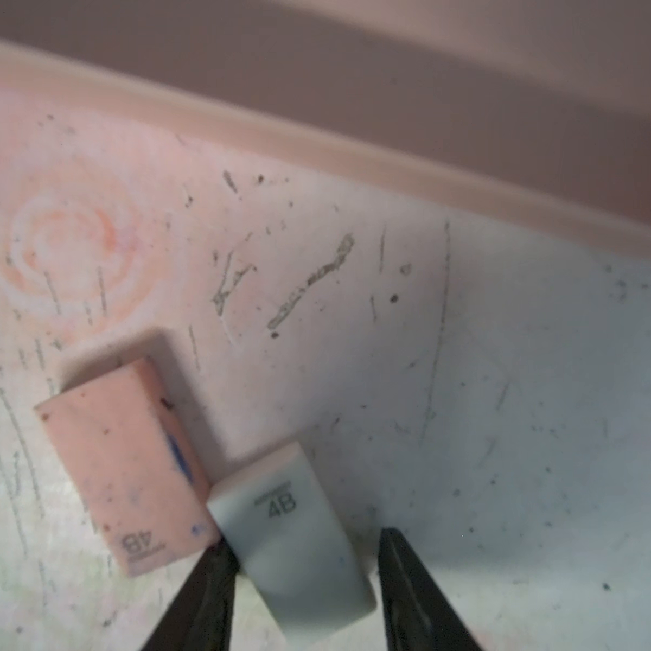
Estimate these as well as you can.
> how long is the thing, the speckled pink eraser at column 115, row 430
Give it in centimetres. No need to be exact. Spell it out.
Four centimetres.
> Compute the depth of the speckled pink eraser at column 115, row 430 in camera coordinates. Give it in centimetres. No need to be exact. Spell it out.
Eight centimetres.
